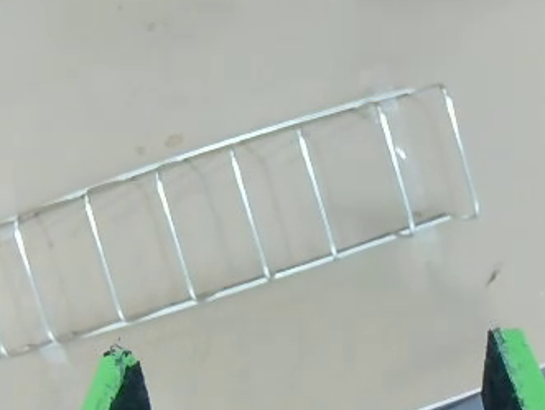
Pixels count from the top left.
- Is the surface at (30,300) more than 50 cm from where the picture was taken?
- no
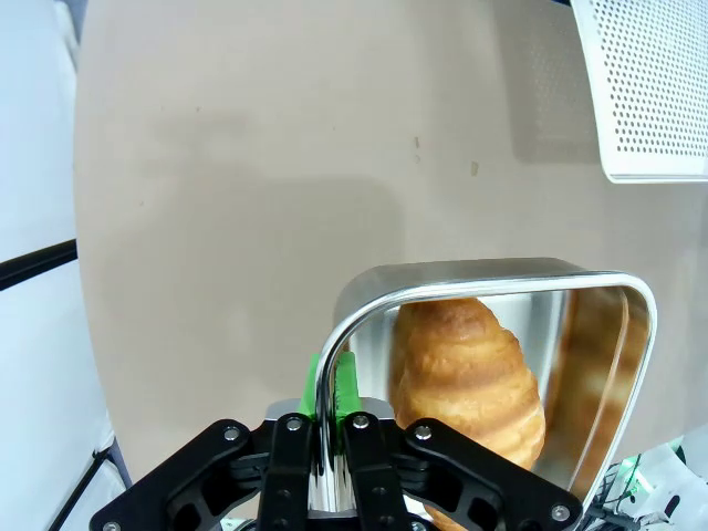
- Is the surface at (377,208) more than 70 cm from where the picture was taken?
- no
